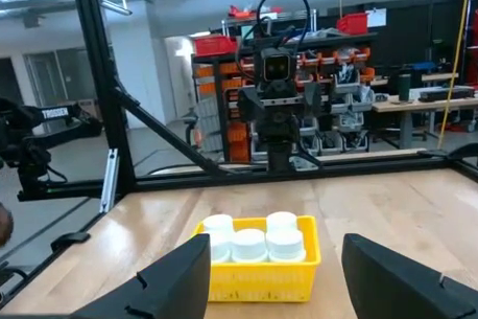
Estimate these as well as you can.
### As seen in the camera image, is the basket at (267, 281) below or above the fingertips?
below

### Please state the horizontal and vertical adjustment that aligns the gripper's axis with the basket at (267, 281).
right by 14mm; down by 155mm

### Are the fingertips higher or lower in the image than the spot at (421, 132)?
lower

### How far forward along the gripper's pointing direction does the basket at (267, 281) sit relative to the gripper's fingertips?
193mm

